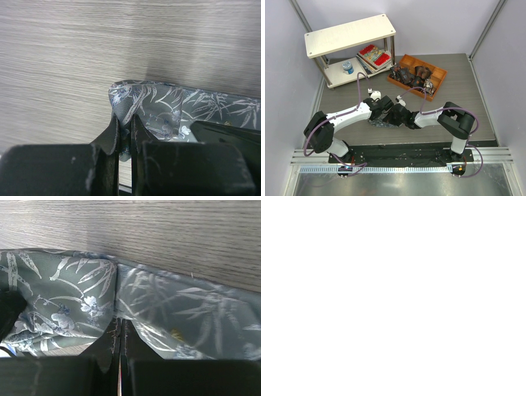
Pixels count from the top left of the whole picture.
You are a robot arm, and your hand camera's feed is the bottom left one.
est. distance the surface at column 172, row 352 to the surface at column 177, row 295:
35 millimeters
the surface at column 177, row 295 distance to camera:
128 millimeters
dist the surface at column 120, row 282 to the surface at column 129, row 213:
46 millimeters
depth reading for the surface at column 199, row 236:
117 millimeters
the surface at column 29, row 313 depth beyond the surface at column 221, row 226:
49 millimeters
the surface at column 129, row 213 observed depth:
147 millimeters
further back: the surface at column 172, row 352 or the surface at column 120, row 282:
The surface at column 120, row 282
